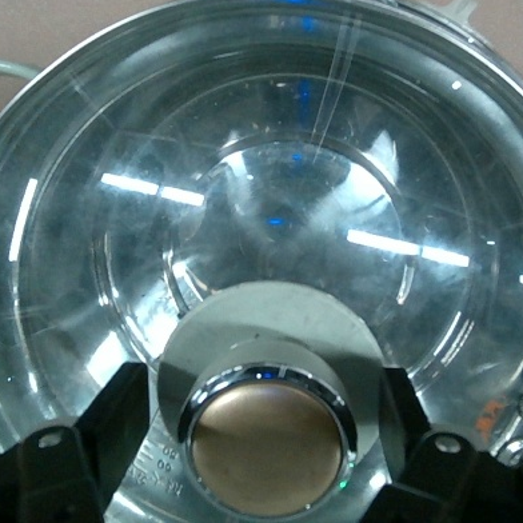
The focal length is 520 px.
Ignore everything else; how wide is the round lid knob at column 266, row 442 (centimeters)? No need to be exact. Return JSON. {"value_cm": 4}
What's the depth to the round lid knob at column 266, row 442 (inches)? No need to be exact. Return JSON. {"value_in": 5}
